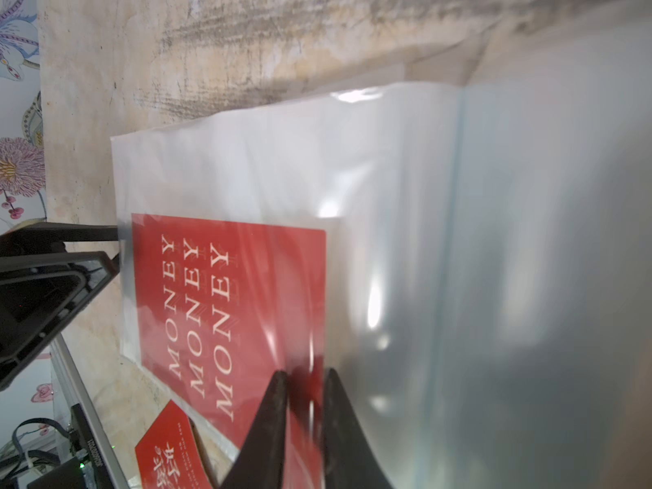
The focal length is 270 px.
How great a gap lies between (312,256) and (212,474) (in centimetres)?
17.4

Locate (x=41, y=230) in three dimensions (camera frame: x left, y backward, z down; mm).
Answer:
(182, -159, -8)

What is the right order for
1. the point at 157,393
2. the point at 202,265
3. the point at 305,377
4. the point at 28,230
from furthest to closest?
the point at 157,393 → the point at 28,230 → the point at 202,265 → the point at 305,377

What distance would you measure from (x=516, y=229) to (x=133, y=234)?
0.18m

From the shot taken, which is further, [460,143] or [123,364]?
[123,364]

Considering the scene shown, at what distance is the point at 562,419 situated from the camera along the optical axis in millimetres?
71

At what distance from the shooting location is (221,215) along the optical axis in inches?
4.35

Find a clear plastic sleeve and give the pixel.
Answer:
(260,169)

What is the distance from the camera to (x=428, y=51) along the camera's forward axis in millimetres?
79

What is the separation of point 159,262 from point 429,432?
13.9cm

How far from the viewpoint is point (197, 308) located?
0.12 m

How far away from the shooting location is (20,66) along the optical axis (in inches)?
14.71

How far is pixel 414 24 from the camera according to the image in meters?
0.08

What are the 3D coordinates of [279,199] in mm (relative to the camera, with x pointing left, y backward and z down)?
(17, -96, -15)

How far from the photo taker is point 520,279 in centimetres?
7.0

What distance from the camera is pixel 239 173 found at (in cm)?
10.6

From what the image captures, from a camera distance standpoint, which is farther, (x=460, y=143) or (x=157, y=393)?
(x=157, y=393)

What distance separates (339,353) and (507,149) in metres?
0.07
